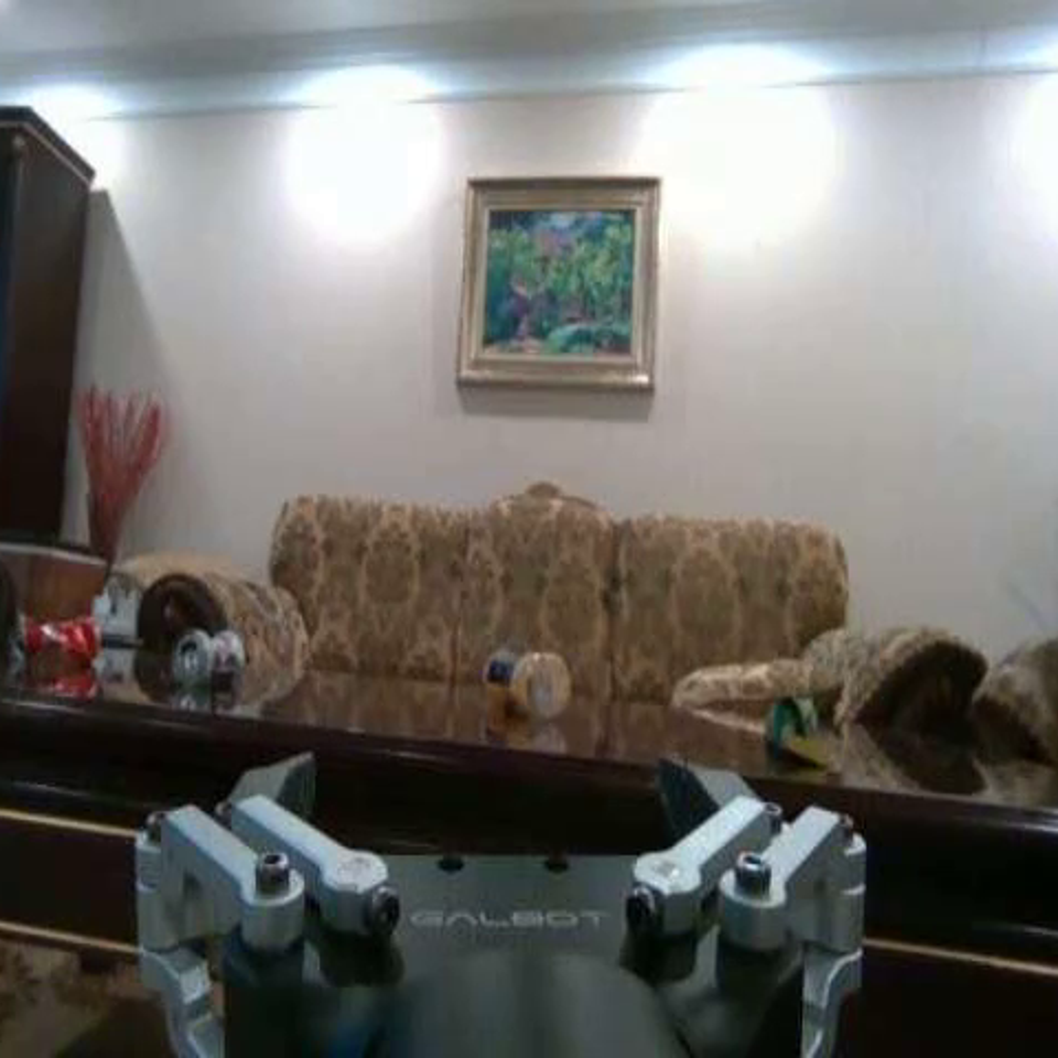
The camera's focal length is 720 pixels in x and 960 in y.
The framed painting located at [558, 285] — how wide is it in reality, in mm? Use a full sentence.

From the image, the width of the framed painting located at [558, 285] is estimated at 759 mm.

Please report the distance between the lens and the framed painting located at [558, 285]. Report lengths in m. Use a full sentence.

The camera sees the framed painting located at [558, 285] at a depth of 2.82 m.

